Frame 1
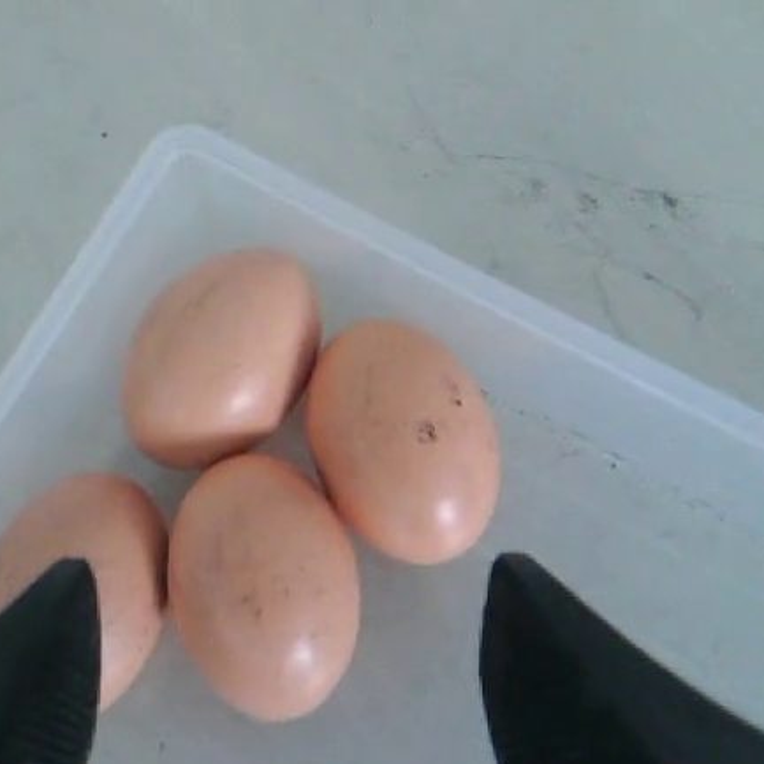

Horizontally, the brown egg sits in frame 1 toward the left.
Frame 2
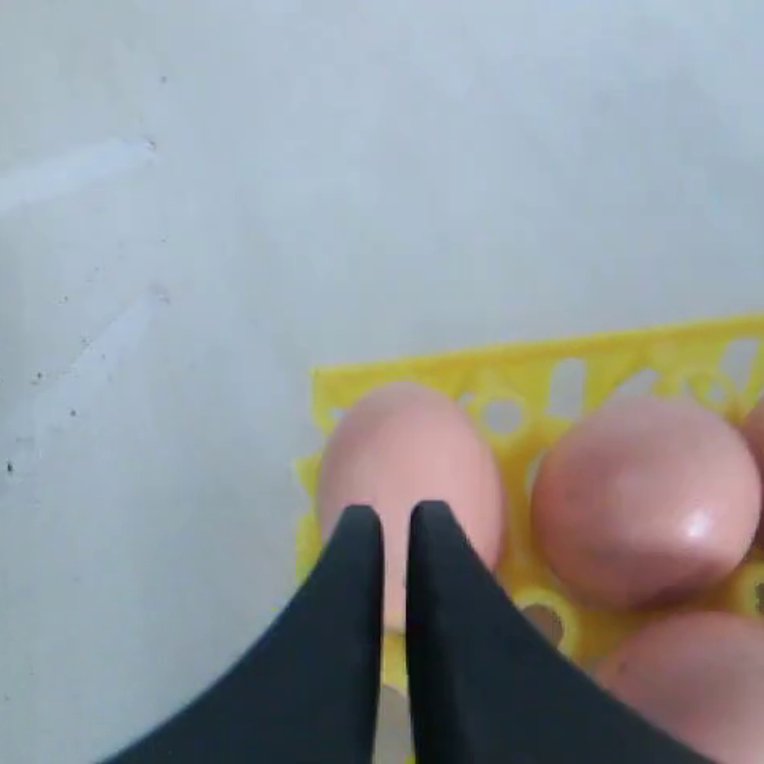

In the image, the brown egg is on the right.
